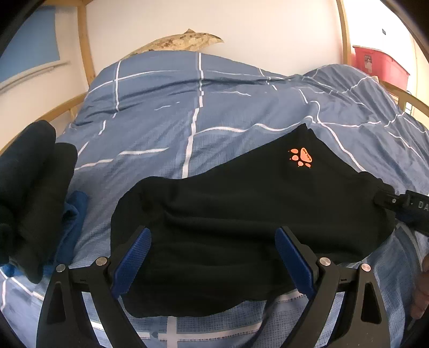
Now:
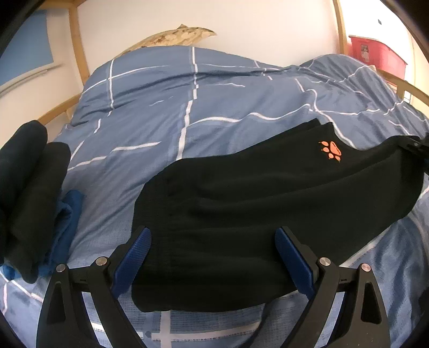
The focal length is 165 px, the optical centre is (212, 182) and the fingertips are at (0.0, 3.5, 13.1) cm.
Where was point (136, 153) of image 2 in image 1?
[143, 158]
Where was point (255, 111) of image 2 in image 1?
[260, 121]
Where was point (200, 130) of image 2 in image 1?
[207, 139]
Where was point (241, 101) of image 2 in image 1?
[246, 111]
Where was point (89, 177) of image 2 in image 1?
[94, 178]
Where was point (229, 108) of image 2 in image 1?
[235, 117]
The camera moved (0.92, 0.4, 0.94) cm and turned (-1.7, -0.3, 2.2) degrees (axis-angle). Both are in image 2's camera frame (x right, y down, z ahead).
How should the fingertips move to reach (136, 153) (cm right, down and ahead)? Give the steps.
Same point in image 1: (143, 158)
Lens distortion: small
Corrected for the turn = (143, 158) rotated by (1.7, 0.3, -2.2) degrees = (143, 156)
Shift in x = 143 - 136 = 7 px, too small to triangulate
Depth ≈ 25.3 cm
Right of the camera ≈ -12.8 cm
Down from the camera ≈ -4.9 cm
From the fingertips = (right, down, depth) - fingertips = (-12.8, -4.9, 25.3) - (0.0, 3.5, 13.1) = (-12.8, -8.4, 12.2) cm
Between the fingers? no
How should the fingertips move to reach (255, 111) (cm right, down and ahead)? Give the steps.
Same point in image 1: (260, 121)
Lens distortion: small
Corrected for the turn = (260, 121) rotated by (1.7, 0.3, -2.2) degrees = (259, 113)
Shift in x = 259 - 255 = 4 px, too small to triangulate
Depth ≈ 28.7 cm
Right of the camera ≈ 8.2 cm
Down from the camera ≈ -13.6 cm
From the fingertips = (right, down, depth) - fingertips = (8.2, -13.6, 28.7) - (0.0, 3.5, 13.1) = (8.2, -17.1, 15.6) cm
Between the fingers? no
